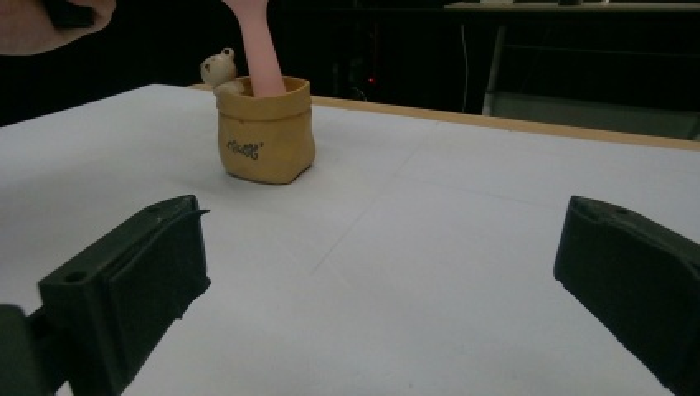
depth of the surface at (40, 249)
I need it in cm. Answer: 23.8
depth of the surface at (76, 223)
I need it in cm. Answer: 26.5
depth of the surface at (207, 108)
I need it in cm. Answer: 49.9
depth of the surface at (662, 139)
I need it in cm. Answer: 39.0
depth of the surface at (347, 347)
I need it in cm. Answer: 17.0
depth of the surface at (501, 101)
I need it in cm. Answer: 158.9
